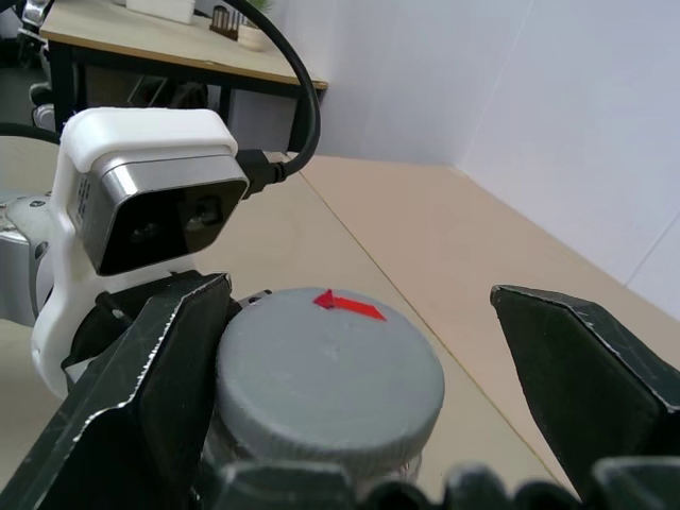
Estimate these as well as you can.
grey lid pixel = <327, 375>
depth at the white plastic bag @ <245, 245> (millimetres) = no white plastic bag in this image
distance camera to point <361, 257> (millimetres) = 497
